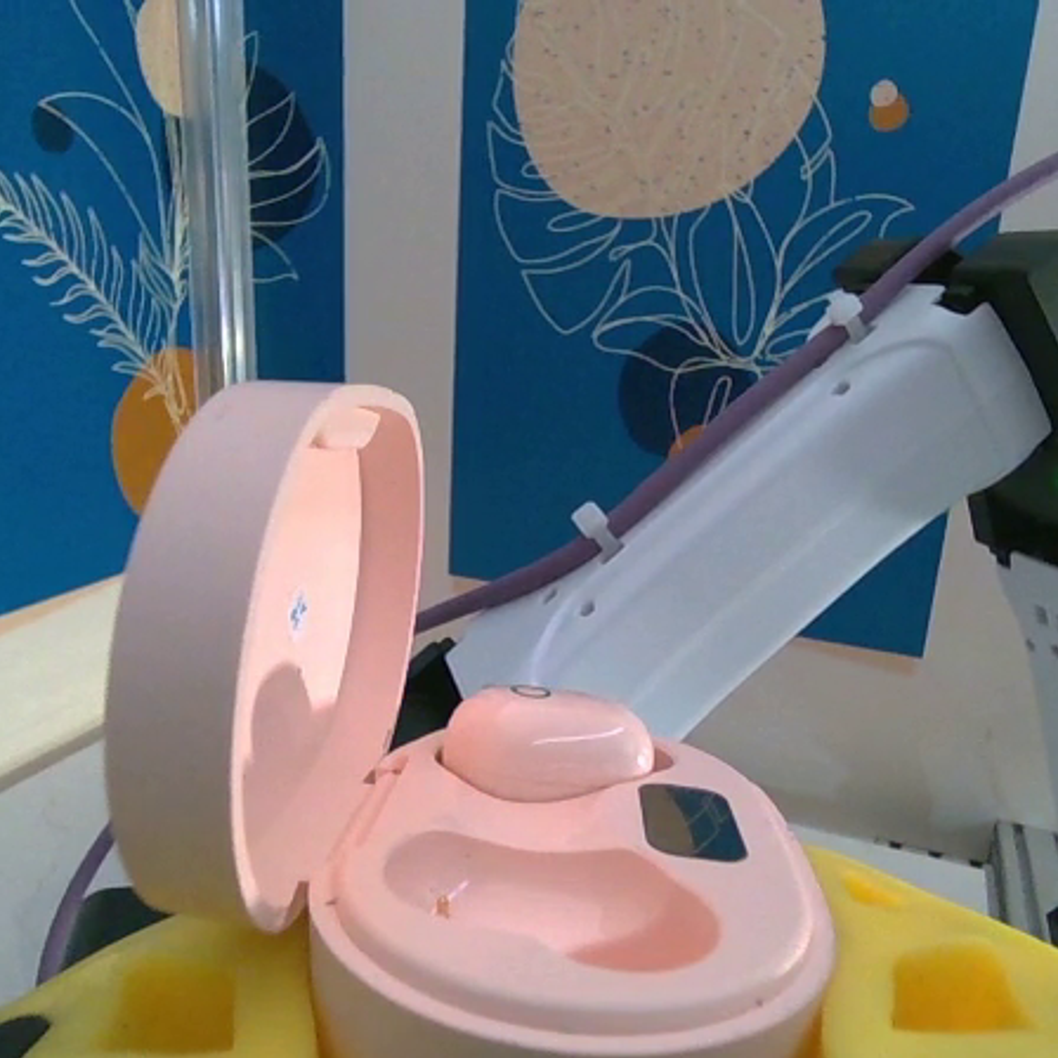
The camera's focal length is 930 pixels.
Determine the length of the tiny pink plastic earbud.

0.020 m

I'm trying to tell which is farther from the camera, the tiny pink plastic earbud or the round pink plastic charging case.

the tiny pink plastic earbud

